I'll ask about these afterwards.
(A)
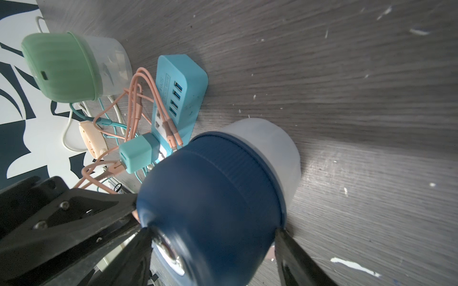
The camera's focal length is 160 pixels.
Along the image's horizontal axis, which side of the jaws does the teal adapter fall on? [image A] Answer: Left.
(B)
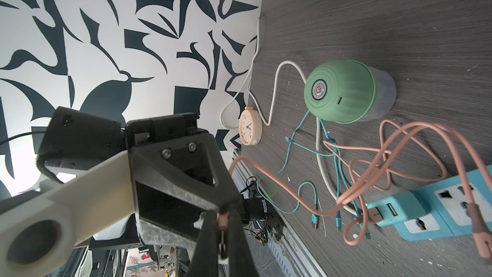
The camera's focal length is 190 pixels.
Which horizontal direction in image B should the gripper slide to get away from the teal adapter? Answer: Left.
